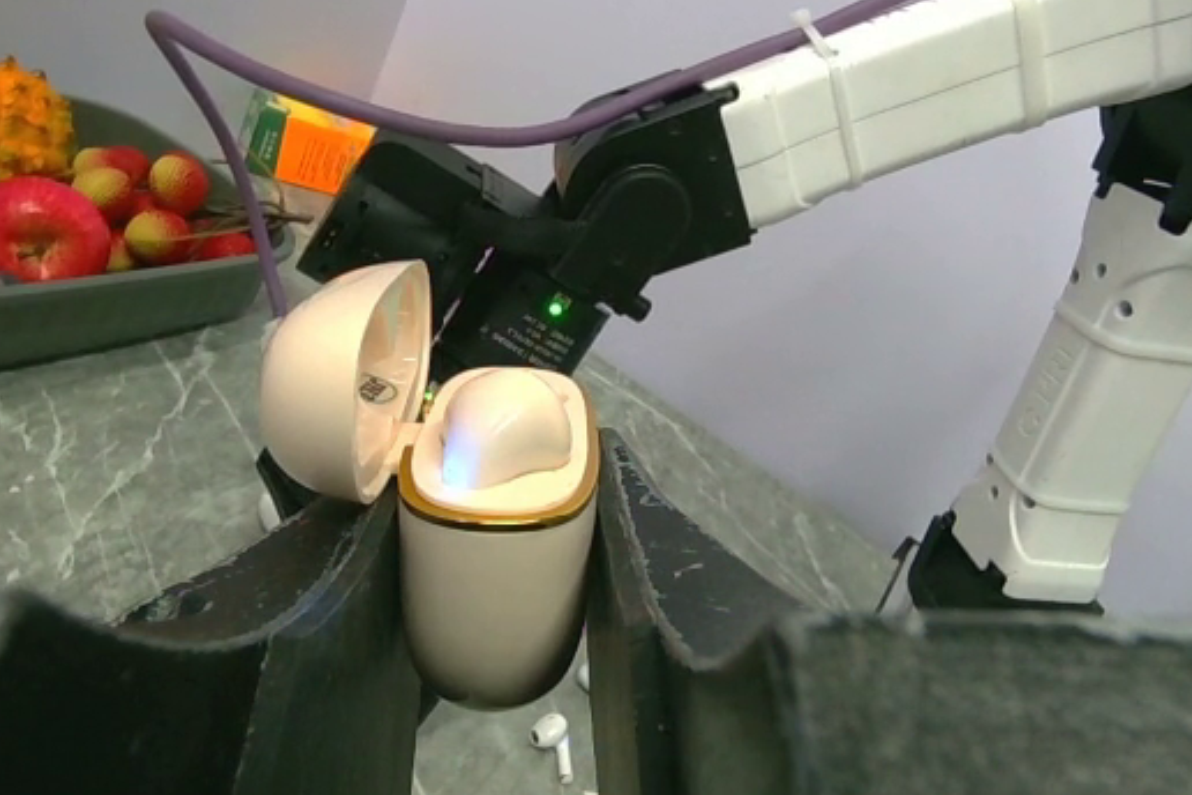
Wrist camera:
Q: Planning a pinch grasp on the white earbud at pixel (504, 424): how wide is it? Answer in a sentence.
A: It measures about 1.4 cm.
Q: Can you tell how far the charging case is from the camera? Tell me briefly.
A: Depth: 9.2 cm.
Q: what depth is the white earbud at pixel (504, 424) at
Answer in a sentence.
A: Its depth is about 9.8 cm.
